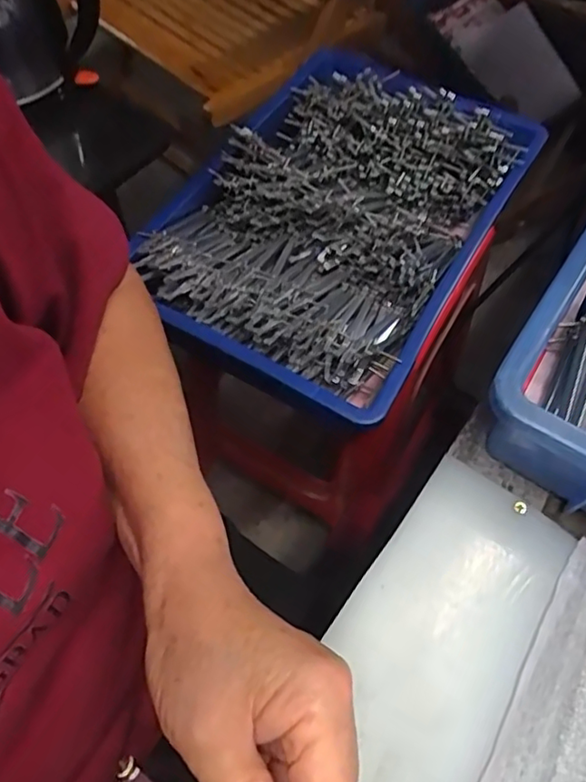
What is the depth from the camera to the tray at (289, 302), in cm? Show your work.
Edges: (406, 76), (237, 368)
True size across the view ≈ 33.9 cm
Size in the image = √((406 − 237)² + (368 − 76)²) = 337 px
Focal length ≈ 590 px
Depth = focal length × true size ÷ size in the image = 590 × 33.9 ÷ 337 = 59.4 cm
